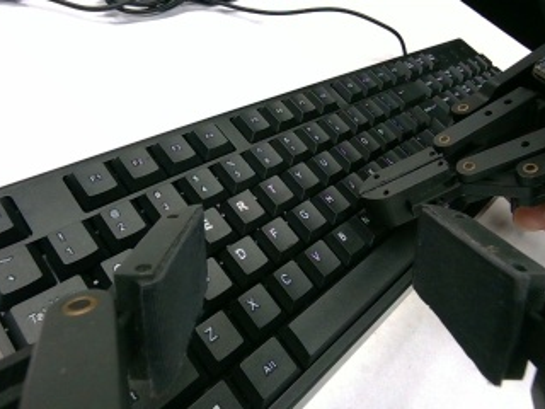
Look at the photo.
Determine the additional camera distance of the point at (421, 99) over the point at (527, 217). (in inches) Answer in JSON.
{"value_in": 3.7}
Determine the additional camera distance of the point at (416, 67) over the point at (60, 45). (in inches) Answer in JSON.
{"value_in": 2.9}
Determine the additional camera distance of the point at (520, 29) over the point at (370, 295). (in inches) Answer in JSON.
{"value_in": 15.1}
